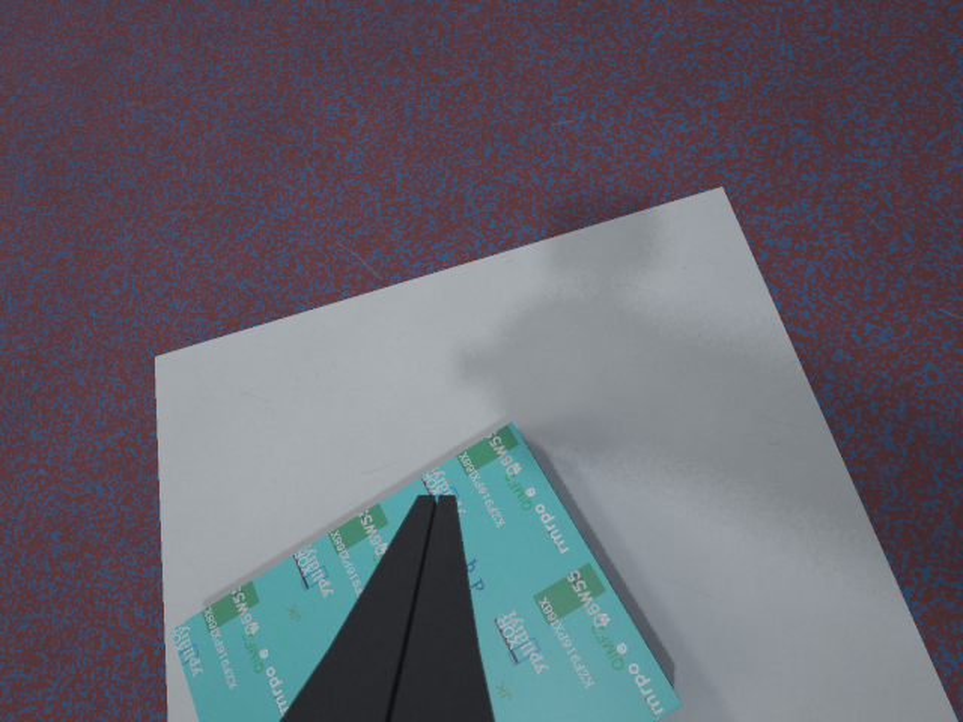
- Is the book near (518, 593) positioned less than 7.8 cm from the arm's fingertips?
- no
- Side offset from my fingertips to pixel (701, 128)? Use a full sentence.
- The lateral move that lines the hand up with pixel (701, 128) is 12.3 cm right.
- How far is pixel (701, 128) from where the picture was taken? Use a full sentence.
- In this image, the depth of pixel (701, 128) is roughly 26.7 cm.
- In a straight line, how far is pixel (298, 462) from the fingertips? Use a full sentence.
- The gap between the jaw tips and pixel (298, 462) is about 17.4 cm.
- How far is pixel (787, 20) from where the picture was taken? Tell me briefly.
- The distance from the camera to pixel (787, 20) is 27.5 cm.
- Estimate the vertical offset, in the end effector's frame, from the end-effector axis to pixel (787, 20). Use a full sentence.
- Relative to where the jaws point in the wrist view, pixel (787, 20) is 17.3 cm up.
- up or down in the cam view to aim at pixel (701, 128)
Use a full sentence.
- For pointing at pixel (701, 128), the required shift in the wrist image is up.
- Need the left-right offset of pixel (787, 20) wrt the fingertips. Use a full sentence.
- Relative to the jaws, the side-to-side position of pixel (787, 20) is 17.3 cm right.
